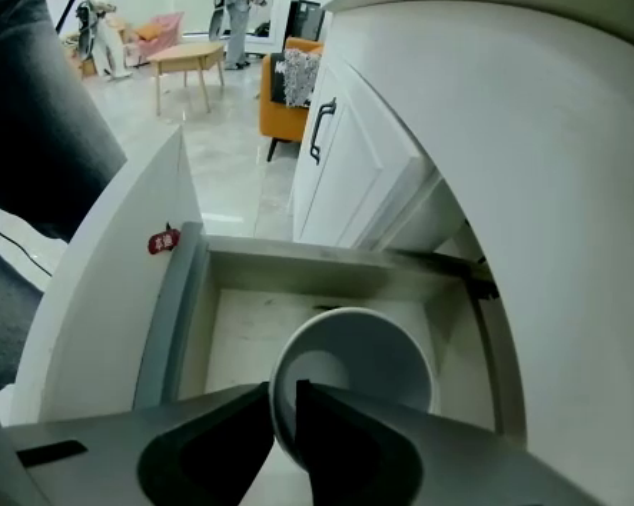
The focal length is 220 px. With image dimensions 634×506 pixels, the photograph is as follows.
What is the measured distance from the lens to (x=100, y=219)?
0.174 ft

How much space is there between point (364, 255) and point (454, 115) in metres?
0.107

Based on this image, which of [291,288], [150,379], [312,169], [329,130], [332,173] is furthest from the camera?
[312,169]

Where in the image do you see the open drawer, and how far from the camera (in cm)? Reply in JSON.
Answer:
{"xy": [252, 315], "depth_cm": 17.3}

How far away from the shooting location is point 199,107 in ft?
4.603

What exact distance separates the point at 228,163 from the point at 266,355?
3.788 ft

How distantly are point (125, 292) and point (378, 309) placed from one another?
7.93 inches

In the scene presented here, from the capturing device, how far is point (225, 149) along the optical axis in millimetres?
1129

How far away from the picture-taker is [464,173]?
9.1 centimetres

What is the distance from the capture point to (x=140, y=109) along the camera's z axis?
1.307m

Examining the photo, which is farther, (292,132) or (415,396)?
(292,132)

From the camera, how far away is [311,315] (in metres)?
0.187

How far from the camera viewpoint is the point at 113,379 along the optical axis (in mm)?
50

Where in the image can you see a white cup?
(358, 358)

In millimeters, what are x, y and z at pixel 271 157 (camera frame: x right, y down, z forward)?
(-241, -532, 1127)

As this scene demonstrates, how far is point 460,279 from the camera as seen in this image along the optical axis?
0.183 meters

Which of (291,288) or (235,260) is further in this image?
(291,288)

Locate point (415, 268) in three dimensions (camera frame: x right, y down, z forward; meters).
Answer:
(0.082, 0.011, 0.174)

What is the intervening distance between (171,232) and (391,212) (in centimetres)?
15.1
